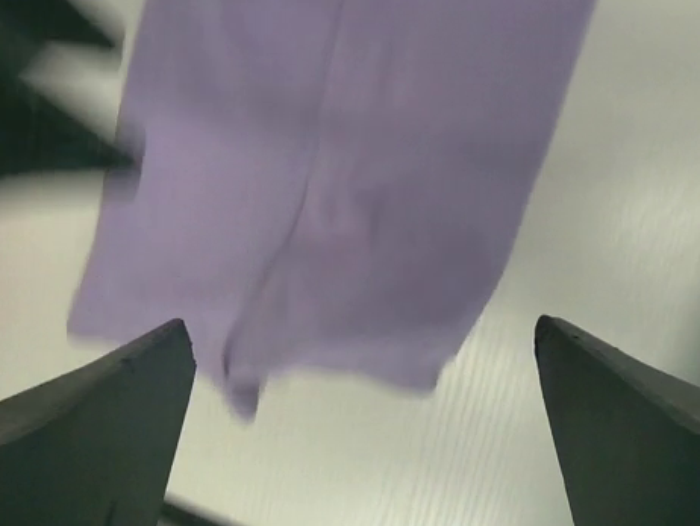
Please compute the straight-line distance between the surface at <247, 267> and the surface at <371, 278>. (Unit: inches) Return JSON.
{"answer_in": 2.8}
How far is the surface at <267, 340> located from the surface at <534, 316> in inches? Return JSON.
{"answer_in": 5.8}
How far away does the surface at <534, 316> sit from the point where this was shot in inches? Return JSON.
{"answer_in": 11.9}
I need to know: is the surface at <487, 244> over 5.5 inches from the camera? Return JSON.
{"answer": true}
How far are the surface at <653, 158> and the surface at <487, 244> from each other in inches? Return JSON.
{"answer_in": 3.4}
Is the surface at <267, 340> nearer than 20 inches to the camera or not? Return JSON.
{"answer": true}
